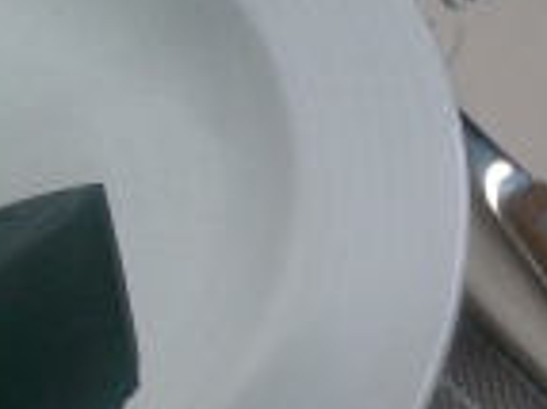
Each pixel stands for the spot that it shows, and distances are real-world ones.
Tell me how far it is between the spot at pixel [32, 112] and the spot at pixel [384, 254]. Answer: approximately 0.081 m
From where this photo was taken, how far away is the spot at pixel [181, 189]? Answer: approximately 0.174 m
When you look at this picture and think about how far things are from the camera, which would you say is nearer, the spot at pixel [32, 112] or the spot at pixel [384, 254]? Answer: the spot at pixel [384, 254]
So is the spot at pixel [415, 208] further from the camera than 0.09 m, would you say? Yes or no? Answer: yes
